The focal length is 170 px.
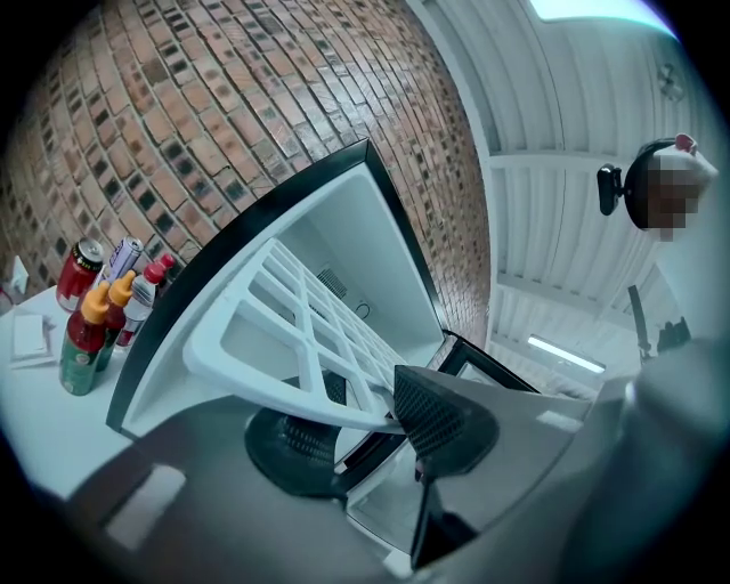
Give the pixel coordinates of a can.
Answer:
(80,274)

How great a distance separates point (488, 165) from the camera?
1023mm

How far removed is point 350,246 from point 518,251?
7.288 feet

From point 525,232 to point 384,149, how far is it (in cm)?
180.5

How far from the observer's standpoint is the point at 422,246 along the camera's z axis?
2.589 feet

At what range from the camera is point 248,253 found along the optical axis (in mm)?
120

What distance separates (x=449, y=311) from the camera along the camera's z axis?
1200mm

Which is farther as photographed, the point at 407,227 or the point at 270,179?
the point at 270,179

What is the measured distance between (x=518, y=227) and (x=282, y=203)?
216.4cm

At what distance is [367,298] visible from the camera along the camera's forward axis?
46.7 centimetres

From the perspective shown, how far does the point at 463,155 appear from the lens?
0.794 meters

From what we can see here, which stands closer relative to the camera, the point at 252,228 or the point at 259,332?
the point at 252,228

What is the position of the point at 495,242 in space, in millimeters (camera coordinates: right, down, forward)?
(1273, -444, 1459)

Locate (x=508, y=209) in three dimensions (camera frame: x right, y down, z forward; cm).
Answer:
(141.5, -78.4, 136.6)

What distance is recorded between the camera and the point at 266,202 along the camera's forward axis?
11.8 centimetres

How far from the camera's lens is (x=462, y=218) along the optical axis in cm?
94.5

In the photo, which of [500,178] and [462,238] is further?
[500,178]

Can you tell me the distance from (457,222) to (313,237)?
0.918 meters
